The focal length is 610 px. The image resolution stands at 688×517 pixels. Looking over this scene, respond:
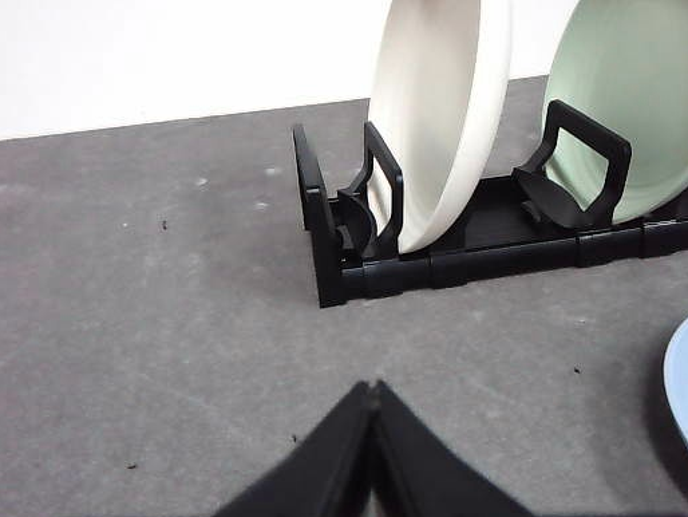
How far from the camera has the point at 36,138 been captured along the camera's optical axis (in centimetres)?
69.6

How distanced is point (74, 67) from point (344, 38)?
0.980ft

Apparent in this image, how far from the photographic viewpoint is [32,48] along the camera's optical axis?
0.67 meters

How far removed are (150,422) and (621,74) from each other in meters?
0.38

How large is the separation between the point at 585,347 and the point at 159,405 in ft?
0.73

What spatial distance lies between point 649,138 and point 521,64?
406 mm

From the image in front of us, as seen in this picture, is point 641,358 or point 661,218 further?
point 661,218

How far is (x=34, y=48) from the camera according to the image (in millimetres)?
668

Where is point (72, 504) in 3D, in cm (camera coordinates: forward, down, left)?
(25.8, 10.3, 11.3)

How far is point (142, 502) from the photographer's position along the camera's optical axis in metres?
0.26

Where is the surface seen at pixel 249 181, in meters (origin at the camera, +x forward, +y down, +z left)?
(0.549, -0.069, 0.084)

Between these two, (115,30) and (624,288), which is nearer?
(624,288)

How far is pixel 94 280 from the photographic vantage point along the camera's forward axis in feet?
1.37

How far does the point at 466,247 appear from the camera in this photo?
37.5 centimetres

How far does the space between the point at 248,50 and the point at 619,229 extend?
48.2cm

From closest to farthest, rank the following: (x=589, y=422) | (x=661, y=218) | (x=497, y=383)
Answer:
(x=589, y=422) → (x=497, y=383) → (x=661, y=218)

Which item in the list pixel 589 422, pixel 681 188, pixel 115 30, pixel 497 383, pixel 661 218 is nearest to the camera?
pixel 589 422

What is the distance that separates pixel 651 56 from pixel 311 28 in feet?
1.33

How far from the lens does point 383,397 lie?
0.391 feet

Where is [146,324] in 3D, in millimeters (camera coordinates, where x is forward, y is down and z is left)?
(368, 40, 118)

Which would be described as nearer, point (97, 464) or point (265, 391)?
point (97, 464)

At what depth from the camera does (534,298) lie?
0.36 m

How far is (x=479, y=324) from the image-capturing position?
34.0 centimetres
